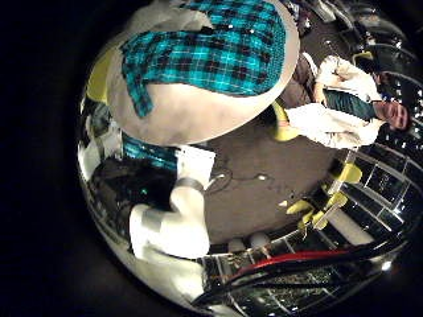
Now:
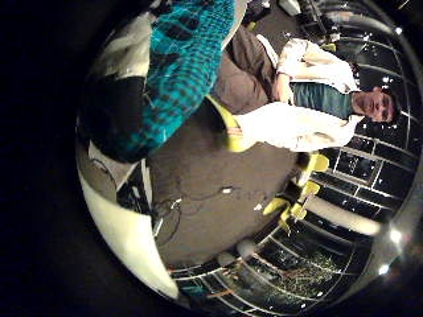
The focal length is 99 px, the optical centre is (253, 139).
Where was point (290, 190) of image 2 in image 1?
[317, 196]
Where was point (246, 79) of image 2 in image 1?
[297, 87]
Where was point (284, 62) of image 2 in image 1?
[320, 74]
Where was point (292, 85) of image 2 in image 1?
[325, 91]
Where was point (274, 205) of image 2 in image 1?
[298, 207]
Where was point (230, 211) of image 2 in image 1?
[259, 199]
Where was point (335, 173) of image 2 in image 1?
[364, 189]
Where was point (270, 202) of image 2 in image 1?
[296, 203]
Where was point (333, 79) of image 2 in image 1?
[357, 90]
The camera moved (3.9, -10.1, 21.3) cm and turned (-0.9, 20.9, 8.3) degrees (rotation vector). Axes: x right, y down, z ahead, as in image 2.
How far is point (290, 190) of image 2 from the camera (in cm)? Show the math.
In image 1: (317, 196)
Lens distortion: too large to triangulate
Estimated depth: about 260.6 cm
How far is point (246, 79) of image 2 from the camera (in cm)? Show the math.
In image 1: (297, 87)
Lens distortion: too large to triangulate
Estimated depth: about 34.3 cm
